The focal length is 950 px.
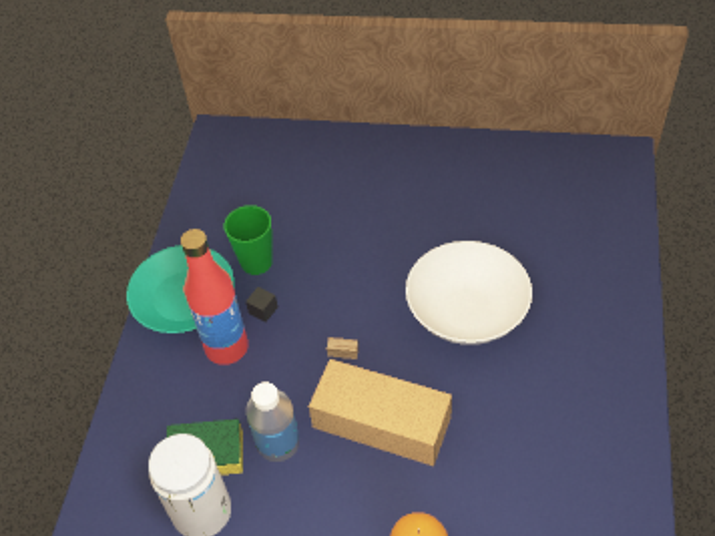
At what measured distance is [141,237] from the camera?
2561 millimetres

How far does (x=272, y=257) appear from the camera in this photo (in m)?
1.355

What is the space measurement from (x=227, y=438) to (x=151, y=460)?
0.479 ft

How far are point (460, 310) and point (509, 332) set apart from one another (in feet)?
0.294

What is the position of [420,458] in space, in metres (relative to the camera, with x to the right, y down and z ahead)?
(0.076, 0.230, 1.157)

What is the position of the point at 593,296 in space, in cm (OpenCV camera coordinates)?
(31.6, 3.7, 129.8)

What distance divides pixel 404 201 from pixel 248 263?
0.258m

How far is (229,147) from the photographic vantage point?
1.511 metres

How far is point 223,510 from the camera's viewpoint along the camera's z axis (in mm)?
1104

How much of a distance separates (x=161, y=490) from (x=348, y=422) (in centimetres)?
24.3

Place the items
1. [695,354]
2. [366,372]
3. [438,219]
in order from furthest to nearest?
[695,354], [438,219], [366,372]

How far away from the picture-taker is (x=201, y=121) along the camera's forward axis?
1.551 m

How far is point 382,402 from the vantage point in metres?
1.154

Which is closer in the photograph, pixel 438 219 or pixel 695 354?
pixel 438 219

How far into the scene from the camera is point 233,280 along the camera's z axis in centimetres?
131.9

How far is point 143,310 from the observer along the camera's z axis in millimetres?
1310

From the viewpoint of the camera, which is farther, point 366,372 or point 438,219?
point 438,219
